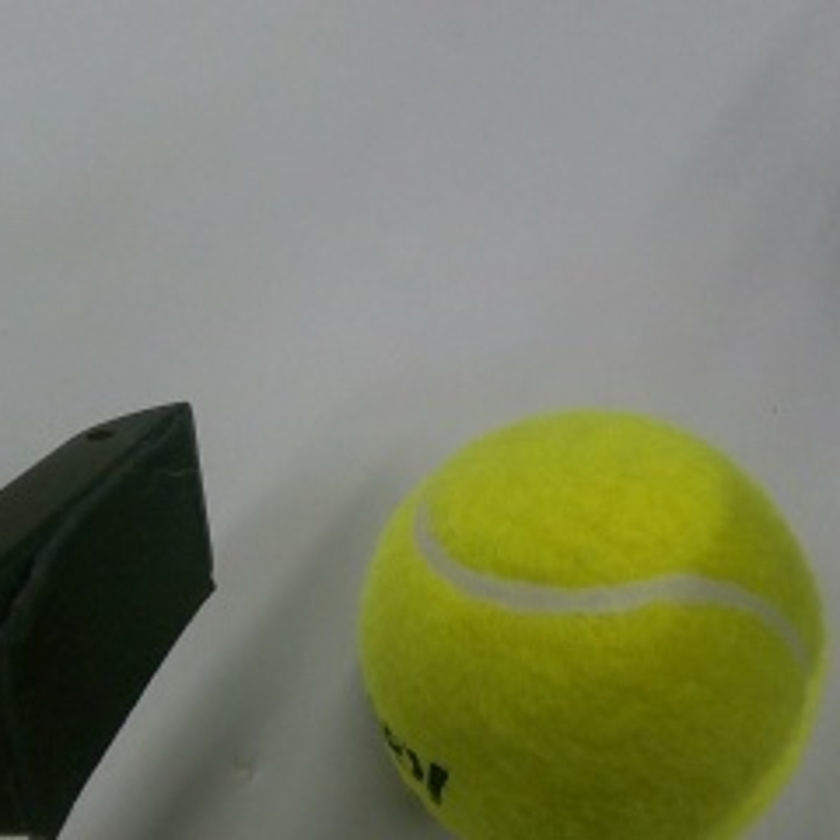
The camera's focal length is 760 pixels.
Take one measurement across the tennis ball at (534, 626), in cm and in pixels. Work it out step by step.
True span ≈ 5.9 cm
Opposite edges: (362, 626), (820, 626)
Span in pixels = 820 − 362 = 458 px
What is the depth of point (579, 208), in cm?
20.1
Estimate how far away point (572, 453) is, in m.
0.095
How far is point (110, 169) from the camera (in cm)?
17.3
